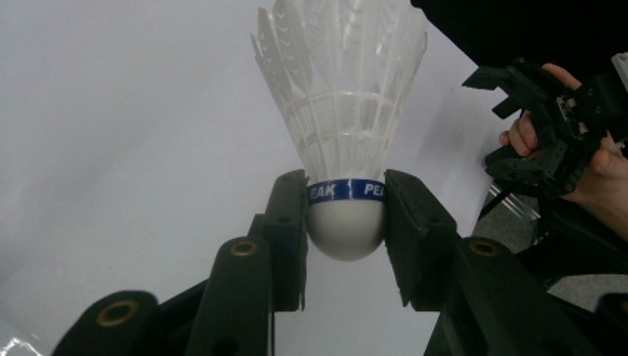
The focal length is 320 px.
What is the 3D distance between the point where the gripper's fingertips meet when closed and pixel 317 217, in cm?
2.2

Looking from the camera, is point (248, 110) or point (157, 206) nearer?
point (157, 206)

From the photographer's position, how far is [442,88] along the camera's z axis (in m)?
0.429

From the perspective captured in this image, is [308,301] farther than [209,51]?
No

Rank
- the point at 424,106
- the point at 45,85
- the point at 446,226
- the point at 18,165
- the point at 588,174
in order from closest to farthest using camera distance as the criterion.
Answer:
the point at 446,226
the point at 18,165
the point at 45,85
the point at 588,174
the point at 424,106

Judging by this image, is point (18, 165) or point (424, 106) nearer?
point (18, 165)

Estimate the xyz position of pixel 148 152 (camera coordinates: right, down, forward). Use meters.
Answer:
(-0.134, -0.021, 0.259)

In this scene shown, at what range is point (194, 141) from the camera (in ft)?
0.907

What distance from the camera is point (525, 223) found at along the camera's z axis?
4.804 feet

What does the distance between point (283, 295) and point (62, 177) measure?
0.233 meters

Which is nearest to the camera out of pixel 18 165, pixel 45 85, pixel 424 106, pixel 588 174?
pixel 18 165

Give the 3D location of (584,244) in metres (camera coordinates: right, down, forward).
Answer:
(0.350, 0.086, 0.414)

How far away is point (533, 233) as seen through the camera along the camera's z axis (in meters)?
1.469

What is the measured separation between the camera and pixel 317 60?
0.089 metres

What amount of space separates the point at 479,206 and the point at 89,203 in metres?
0.393

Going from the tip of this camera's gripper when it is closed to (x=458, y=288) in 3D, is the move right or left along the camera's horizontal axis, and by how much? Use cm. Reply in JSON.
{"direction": "right", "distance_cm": 2.2}

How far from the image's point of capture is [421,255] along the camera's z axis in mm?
74

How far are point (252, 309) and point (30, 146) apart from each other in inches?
10.38

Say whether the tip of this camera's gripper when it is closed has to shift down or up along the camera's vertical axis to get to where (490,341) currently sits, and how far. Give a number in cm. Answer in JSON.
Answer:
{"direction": "down", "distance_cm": 1.9}

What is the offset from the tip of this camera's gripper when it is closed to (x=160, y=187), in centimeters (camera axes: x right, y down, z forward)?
(-13.1, 0.0, 14.0)

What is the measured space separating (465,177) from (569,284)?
1.512 metres

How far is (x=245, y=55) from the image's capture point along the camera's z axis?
0.325 meters

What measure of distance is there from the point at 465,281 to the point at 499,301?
1.0cm

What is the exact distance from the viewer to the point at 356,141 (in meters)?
0.093

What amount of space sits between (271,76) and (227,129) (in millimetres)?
204

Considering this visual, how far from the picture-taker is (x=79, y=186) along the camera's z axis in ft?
0.760

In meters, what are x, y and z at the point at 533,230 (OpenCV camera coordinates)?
(1.014, 0.243, 1.474)
